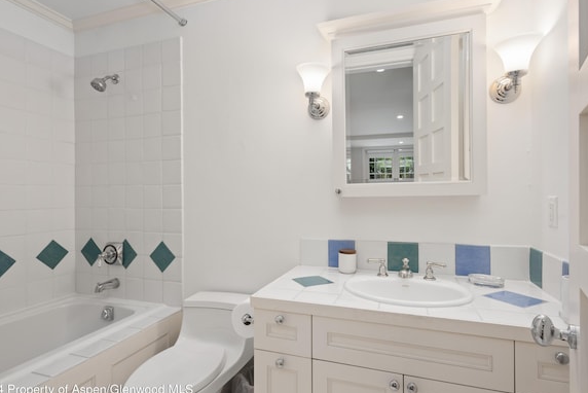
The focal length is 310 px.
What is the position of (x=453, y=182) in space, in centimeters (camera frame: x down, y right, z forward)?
(-6, 69, 132)

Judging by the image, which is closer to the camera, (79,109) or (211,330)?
(211,330)

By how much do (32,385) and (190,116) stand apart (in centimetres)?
137

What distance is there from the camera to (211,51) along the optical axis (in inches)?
69.5

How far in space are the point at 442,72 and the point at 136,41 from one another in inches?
71.1

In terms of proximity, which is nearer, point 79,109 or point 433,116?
point 433,116

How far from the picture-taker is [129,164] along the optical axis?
6.39 feet

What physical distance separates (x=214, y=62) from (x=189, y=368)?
1566 mm

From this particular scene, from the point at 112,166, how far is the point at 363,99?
5.29 ft

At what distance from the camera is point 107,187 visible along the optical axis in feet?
6.59

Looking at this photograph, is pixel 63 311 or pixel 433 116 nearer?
pixel 433 116

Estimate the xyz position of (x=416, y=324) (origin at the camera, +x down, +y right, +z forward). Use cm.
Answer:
(39, 38, 96)

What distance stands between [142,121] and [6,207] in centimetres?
87

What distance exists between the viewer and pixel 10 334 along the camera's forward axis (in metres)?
1.69

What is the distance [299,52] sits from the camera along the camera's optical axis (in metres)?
1.59

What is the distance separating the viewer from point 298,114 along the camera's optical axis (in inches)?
62.8

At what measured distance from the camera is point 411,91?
1.38m

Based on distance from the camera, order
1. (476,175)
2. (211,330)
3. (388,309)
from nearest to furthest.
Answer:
(388,309), (476,175), (211,330)

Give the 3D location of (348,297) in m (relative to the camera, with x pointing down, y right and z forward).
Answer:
(0.37, 0.20, 1.13)

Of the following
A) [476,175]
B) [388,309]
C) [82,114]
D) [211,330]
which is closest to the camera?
[388,309]

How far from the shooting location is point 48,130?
1951 mm

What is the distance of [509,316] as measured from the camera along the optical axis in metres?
0.93

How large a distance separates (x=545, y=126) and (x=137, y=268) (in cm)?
220
